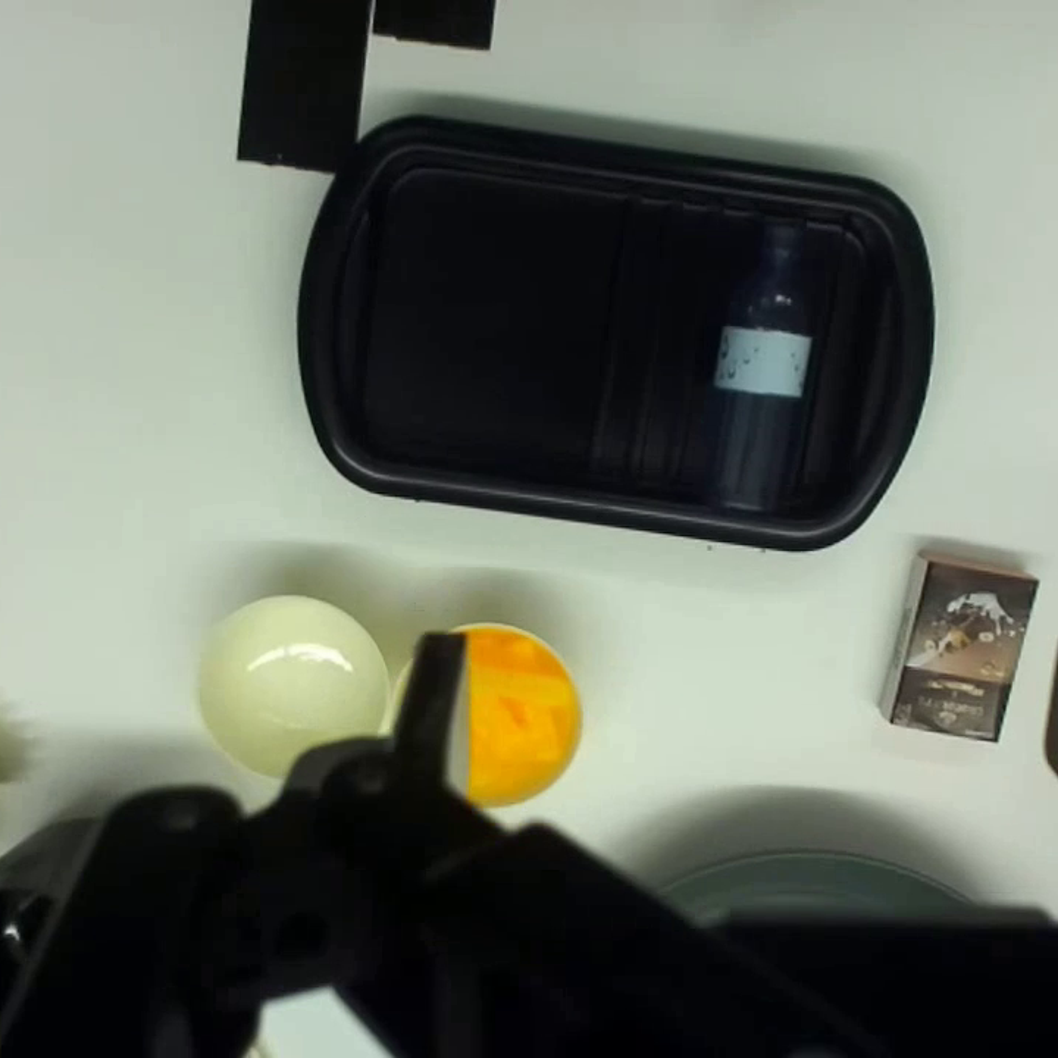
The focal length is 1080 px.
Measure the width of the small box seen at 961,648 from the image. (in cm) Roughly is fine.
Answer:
5cm
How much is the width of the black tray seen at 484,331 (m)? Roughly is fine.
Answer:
0.15m
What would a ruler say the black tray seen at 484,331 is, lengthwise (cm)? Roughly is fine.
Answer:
26cm
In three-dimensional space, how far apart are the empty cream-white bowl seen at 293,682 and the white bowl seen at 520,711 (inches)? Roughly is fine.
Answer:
4in
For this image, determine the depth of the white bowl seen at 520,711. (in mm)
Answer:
469mm
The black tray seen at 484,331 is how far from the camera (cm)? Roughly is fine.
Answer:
47cm
